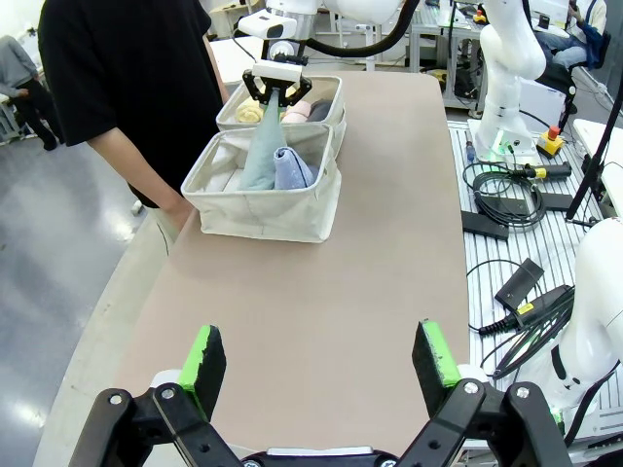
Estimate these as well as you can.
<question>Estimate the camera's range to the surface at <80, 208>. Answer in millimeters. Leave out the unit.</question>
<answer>2307</answer>
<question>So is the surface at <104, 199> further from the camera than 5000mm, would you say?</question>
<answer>Nope</answer>
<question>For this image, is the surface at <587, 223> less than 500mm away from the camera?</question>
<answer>Nope</answer>
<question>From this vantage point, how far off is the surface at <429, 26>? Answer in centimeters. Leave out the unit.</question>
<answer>205.2</answer>
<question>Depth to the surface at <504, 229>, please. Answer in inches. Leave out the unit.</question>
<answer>32.0</answer>
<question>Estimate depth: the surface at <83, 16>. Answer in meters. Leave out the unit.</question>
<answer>0.494</answer>
